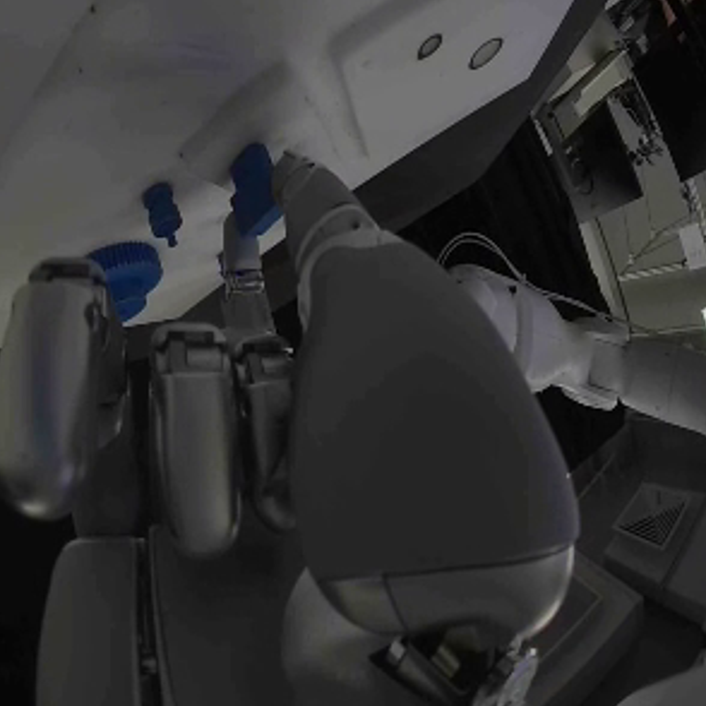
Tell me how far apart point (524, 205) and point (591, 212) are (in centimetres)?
37.1

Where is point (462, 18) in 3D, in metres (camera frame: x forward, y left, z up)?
(0.101, -0.050, 0.108)

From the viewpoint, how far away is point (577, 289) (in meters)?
1.14

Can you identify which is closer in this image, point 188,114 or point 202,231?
point 188,114

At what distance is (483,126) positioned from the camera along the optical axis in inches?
11.12

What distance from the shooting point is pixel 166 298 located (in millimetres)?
231

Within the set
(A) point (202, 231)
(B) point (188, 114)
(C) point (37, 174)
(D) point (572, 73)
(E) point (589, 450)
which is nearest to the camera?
(C) point (37, 174)

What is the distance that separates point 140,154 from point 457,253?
1.19 m

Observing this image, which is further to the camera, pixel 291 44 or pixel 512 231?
pixel 512 231

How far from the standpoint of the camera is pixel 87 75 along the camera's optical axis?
0.163ft

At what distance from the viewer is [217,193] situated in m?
0.14

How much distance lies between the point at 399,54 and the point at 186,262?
167 mm

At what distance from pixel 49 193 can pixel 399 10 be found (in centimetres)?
13.4

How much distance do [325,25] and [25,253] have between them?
134 mm

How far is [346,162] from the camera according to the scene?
0.19m

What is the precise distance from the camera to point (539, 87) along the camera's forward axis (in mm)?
255

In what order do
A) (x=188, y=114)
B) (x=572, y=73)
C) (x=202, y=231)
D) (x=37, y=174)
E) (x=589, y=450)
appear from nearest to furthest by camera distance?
(x=37, y=174)
(x=188, y=114)
(x=202, y=231)
(x=572, y=73)
(x=589, y=450)

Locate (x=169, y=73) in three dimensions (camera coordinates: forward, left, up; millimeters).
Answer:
(68, 52, 63)

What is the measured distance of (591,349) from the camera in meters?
0.43

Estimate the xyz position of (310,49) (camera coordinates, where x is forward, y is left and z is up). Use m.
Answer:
(0.091, 0.013, 0.084)

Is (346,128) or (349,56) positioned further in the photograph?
(346,128)

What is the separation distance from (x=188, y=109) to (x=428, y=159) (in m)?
0.26

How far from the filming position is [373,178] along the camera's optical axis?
0.845 feet
